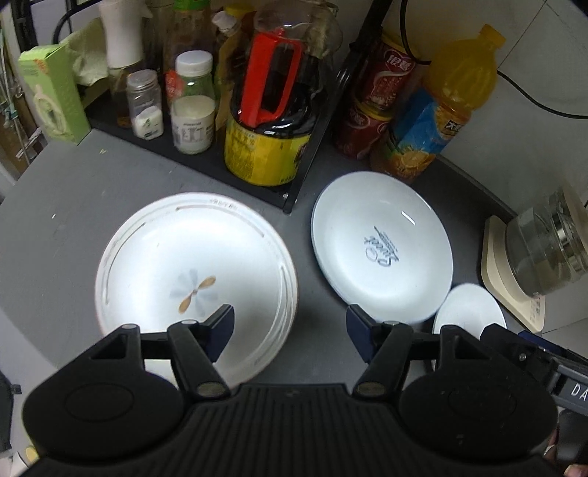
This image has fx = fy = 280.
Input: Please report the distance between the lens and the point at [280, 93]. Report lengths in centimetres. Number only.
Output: 22.5
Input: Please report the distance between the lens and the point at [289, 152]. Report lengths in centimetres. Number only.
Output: 26.9
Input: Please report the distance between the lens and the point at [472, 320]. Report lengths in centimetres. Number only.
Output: 33.1
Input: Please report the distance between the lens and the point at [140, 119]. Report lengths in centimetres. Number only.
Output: 28.7
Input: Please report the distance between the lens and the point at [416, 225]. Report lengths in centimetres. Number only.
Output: 35.5
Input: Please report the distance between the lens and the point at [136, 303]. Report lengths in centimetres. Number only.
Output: 24.2
